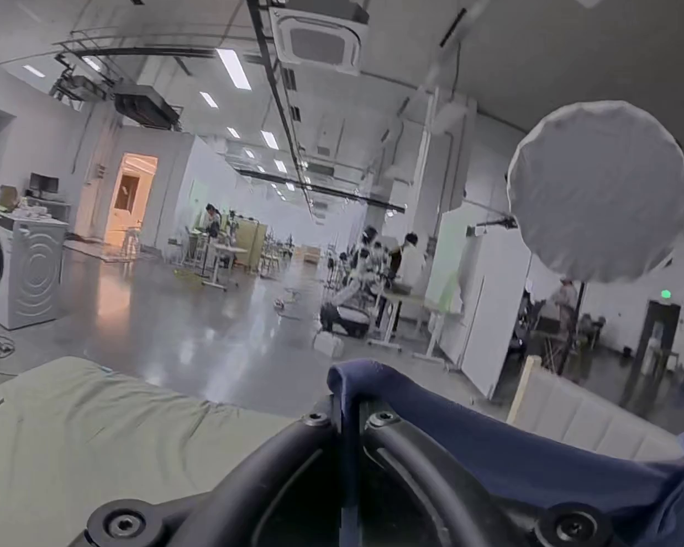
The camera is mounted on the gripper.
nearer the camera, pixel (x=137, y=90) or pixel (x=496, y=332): pixel (x=496, y=332)
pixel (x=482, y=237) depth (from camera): 3.85 m
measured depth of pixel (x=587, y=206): 1.01 m
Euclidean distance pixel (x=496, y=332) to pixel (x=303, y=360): 2.00 m
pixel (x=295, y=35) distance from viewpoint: 2.69 m
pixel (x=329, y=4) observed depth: 2.37 m
